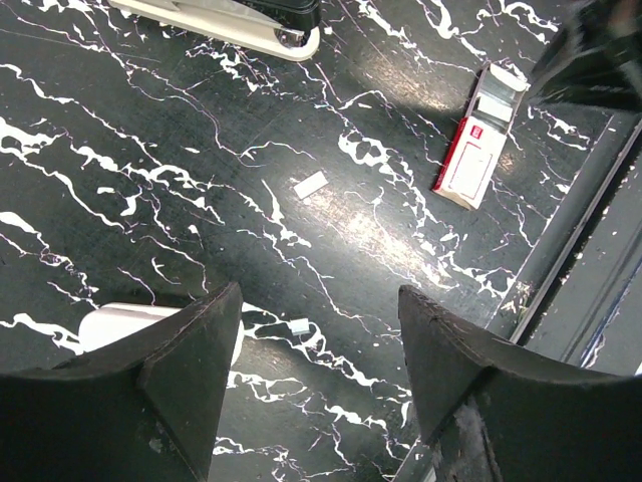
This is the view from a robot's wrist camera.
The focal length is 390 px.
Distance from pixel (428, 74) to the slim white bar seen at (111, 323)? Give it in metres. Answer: 0.31 m
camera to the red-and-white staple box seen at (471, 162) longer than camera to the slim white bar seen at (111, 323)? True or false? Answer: True
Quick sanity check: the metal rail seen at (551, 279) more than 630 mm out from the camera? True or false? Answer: False
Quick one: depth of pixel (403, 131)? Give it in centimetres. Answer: 32 cm
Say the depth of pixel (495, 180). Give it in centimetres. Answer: 34 cm
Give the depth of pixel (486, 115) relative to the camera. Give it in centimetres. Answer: 33 cm
